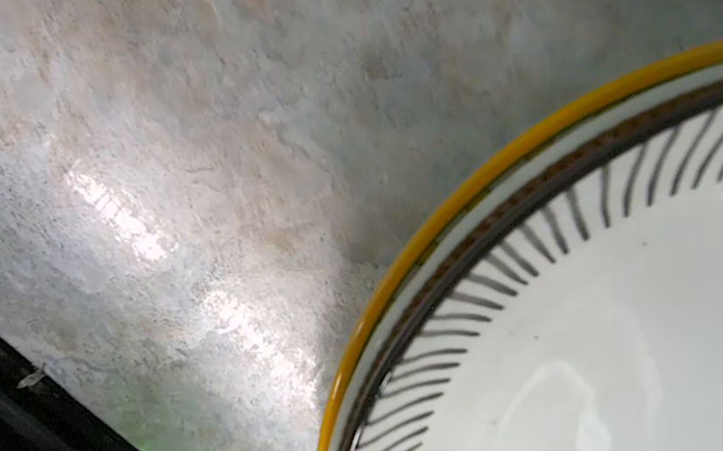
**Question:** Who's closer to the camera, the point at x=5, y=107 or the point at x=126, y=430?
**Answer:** point at x=5, y=107

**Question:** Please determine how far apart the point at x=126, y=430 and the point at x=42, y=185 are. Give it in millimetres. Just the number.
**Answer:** 76

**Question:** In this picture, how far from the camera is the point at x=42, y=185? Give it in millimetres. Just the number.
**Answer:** 156

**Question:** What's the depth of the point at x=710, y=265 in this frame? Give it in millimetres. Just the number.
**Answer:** 155

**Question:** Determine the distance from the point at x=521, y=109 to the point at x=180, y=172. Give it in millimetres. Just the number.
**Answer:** 92

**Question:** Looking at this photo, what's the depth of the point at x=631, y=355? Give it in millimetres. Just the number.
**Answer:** 160

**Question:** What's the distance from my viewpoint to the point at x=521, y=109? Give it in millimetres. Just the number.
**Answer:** 163

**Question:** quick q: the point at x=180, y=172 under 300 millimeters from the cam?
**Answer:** yes

